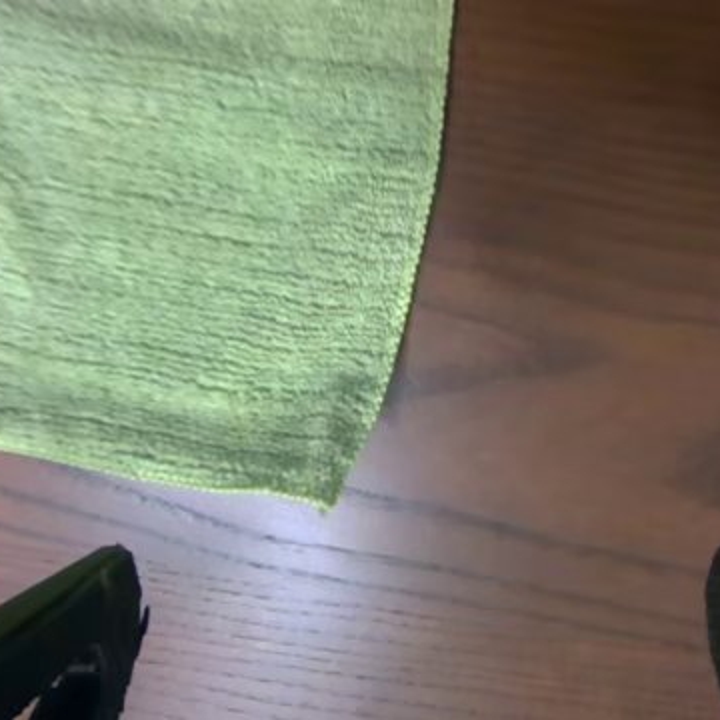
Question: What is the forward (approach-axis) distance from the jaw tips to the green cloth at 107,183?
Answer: 11.9 cm

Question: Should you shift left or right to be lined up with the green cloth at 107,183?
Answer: left

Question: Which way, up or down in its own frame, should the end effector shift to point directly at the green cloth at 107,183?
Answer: up

